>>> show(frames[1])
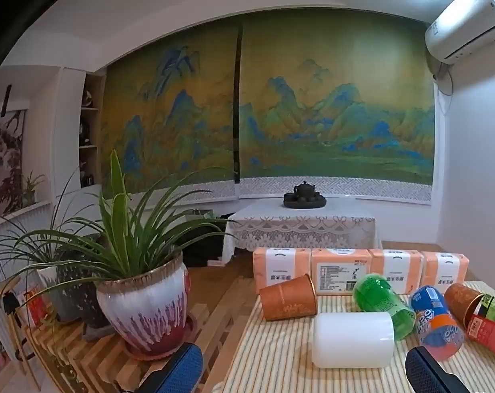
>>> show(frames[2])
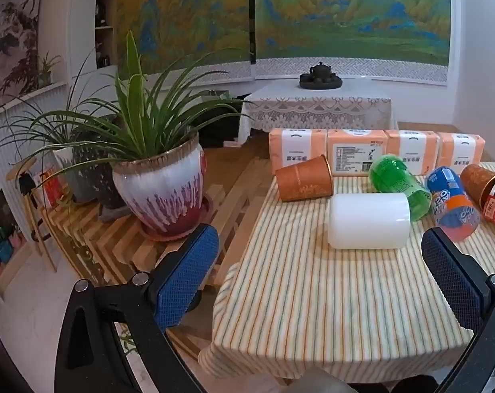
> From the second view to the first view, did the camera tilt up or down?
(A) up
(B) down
(A) up
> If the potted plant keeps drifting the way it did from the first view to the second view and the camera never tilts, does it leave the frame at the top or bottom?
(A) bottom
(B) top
(B) top
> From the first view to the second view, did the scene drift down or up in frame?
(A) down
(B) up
(B) up
